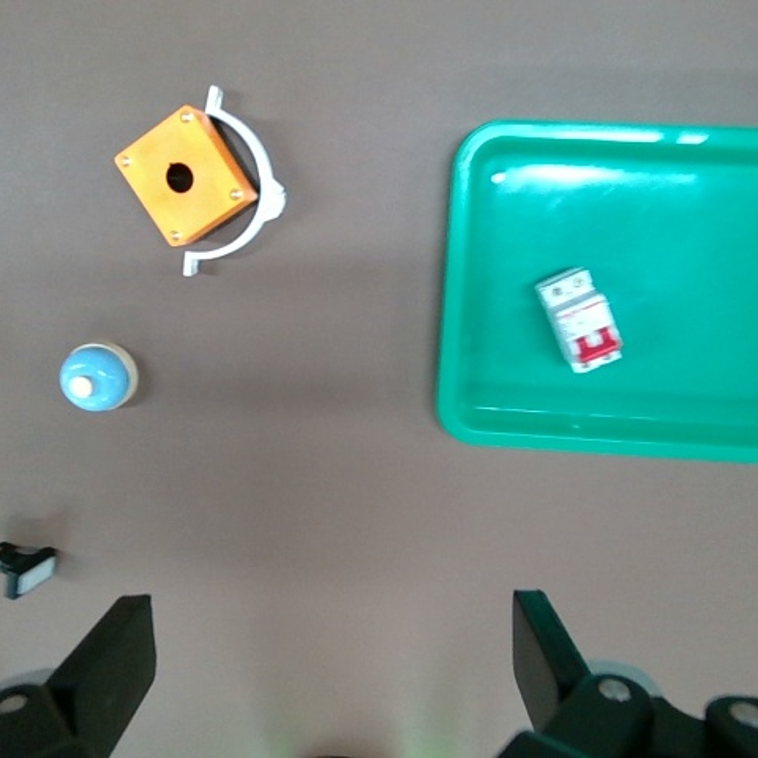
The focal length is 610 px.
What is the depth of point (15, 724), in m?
0.098
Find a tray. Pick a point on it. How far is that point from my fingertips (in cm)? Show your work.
Where the fingertips would meet: pixel (333, 604), depth ≈ 16.4 cm
Tray: pixel (725, 240), depth ≈ 49.1 cm
Ahead = object depth − fingertip depth = 49.1 − 16.4 = 32.7 cm
Right of the fingertips ≈ 29.6 cm
Down from the fingertips ≈ -17.4 cm
Distance = √(ahead² + right² + down²) = √(32.7² + 29.6² + (-17.4)²) = 47.4 cm
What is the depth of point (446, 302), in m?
0.501
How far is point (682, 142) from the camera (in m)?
0.453
